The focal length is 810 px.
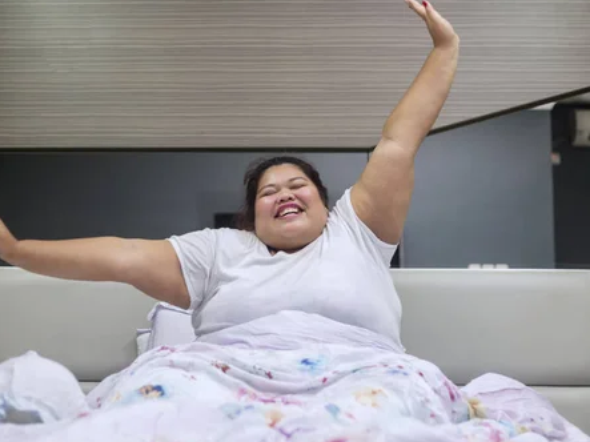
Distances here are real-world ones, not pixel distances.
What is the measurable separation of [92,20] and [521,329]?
168 centimetres

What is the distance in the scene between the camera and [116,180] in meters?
2.57

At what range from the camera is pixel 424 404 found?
4.36 feet

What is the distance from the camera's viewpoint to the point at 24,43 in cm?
263

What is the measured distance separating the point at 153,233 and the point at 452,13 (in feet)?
3.93

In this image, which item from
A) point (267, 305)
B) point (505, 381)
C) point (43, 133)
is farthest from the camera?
point (43, 133)

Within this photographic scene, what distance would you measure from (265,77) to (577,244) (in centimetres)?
114

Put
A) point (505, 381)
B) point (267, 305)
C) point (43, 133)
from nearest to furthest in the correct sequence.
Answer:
point (267, 305), point (505, 381), point (43, 133)

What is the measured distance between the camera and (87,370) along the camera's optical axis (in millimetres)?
2402

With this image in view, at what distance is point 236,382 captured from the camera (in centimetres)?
140

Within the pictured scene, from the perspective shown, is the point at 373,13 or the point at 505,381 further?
the point at 373,13

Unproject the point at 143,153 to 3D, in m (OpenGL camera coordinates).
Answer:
(-0.49, 0.22, -2.60)

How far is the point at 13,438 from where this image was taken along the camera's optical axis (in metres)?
1.06

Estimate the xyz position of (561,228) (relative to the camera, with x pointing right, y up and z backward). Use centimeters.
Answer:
(86, -2, -264)

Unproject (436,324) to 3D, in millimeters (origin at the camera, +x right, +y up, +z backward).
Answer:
(421, -308, -2431)

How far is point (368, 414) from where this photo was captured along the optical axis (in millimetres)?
1189

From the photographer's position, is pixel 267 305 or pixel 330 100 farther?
pixel 330 100

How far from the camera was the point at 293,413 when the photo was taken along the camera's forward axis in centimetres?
113

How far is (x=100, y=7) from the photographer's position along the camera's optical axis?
2.64 metres

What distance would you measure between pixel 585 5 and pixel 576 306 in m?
0.98

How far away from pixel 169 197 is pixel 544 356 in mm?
1238

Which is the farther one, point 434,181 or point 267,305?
point 434,181

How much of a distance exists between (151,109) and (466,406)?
153 cm
